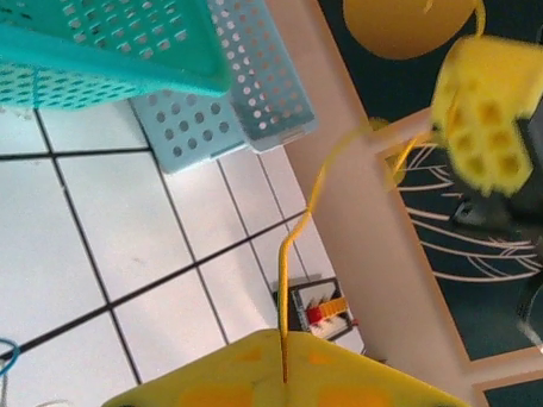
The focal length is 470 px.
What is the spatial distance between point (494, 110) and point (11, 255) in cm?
24.1

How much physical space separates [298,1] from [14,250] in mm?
574

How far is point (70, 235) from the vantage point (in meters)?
0.28

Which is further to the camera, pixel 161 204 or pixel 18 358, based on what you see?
pixel 161 204

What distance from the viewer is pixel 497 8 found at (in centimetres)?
59.0

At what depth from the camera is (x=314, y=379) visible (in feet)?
0.24

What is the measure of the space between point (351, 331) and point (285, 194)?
20.1cm

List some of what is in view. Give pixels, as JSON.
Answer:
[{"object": "thin yellow cable", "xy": [304, 217]}]

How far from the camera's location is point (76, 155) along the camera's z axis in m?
0.31

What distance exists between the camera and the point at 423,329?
0.68 metres

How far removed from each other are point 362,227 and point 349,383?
2.078 ft

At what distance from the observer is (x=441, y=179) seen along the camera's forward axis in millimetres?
645

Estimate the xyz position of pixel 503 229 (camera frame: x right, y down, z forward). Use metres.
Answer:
(0.109, 0.012, 0.222)

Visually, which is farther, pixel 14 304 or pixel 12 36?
pixel 14 304

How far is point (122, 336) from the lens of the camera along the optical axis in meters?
0.29

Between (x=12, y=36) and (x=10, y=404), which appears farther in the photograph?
(x=10, y=404)

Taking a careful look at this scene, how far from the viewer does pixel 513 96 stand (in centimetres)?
17.8

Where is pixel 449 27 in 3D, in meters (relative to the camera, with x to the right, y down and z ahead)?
(0.237, -0.234, 0.615)
